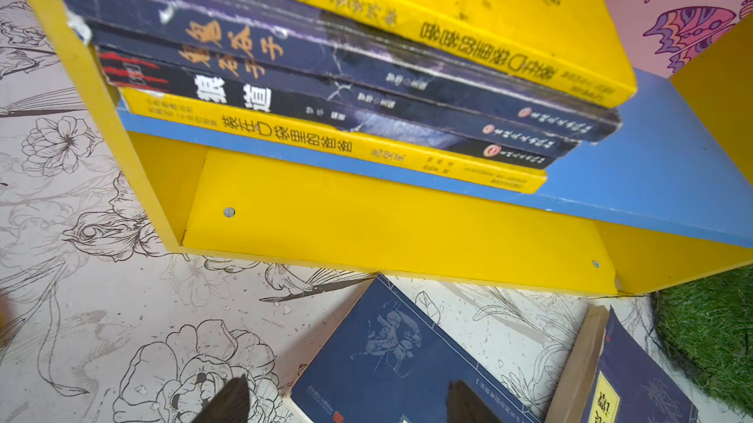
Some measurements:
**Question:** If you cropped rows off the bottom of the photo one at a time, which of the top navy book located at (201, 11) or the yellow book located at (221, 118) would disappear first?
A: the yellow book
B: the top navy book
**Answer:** A

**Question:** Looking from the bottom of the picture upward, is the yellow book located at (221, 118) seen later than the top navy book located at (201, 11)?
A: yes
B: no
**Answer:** B

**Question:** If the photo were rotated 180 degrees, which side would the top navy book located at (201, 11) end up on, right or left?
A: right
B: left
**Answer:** A

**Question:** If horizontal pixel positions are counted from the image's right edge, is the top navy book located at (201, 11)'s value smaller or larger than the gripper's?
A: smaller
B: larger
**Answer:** B

